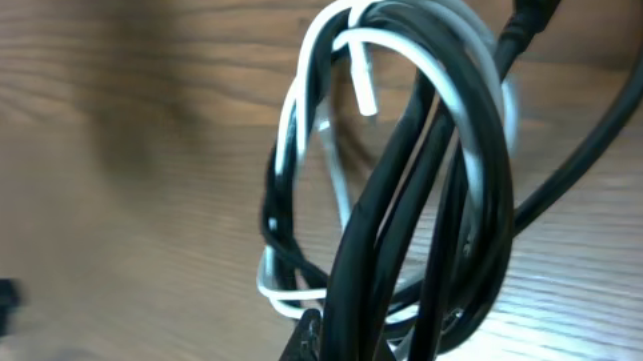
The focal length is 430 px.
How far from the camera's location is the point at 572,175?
0.497 feet

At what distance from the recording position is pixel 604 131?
14.6cm

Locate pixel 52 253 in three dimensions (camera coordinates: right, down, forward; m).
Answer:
(-0.227, 0.062, 0.365)

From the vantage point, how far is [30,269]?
0.390 metres

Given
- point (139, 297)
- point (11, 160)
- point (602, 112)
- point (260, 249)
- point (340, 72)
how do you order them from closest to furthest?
1. point (602, 112)
2. point (340, 72)
3. point (260, 249)
4. point (139, 297)
5. point (11, 160)

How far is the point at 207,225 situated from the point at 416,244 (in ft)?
0.428

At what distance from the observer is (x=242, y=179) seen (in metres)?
0.239

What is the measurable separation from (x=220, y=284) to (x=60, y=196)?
0.182 m

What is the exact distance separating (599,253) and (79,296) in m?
0.360

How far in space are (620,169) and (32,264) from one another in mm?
441

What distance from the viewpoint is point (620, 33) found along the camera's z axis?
5.61 inches

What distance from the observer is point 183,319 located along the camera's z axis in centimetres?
27.9

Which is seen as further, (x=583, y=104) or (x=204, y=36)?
(x=204, y=36)

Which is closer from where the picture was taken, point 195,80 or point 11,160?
point 195,80

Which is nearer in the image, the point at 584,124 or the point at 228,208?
the point at 584,124

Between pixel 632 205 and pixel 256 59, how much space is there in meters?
0.177

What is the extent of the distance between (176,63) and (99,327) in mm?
218

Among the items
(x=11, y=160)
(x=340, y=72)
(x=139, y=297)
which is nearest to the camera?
(x=340, y=72)

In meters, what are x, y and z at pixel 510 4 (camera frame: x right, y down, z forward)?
(0.070, -0.065, 0.159)

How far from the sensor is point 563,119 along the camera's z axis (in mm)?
154

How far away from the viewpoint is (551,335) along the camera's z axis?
16.1 cm

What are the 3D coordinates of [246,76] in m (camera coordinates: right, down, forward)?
(-0.040, -0.055, 0.231)

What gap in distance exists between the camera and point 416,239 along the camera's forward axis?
0.615 ft
